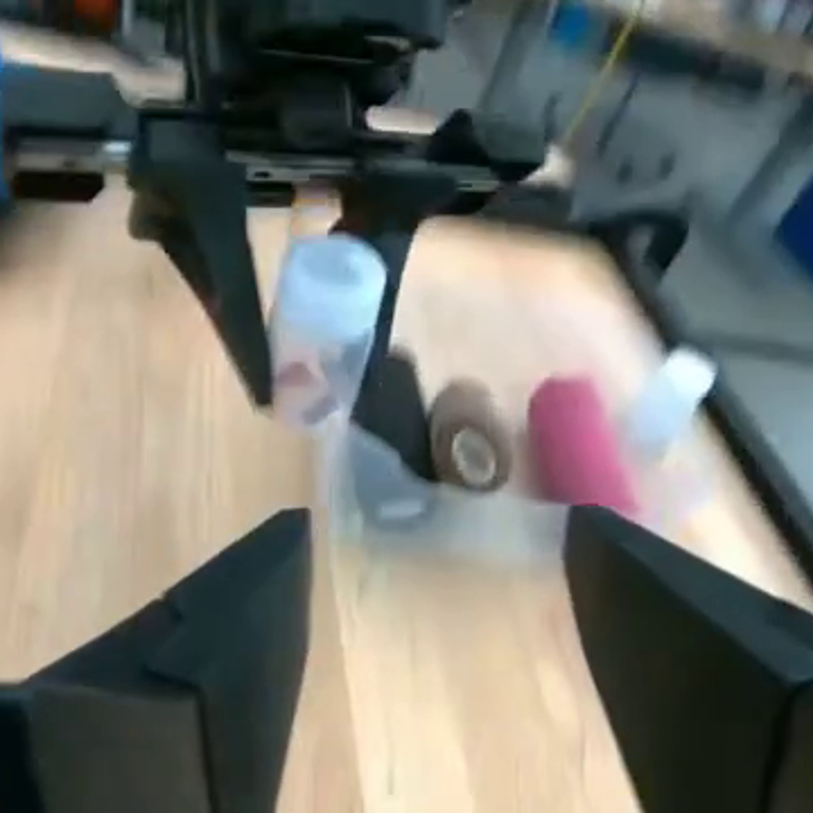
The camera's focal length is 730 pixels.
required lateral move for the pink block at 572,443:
Right
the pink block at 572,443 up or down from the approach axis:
Down
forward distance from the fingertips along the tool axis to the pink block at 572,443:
27.3 cm
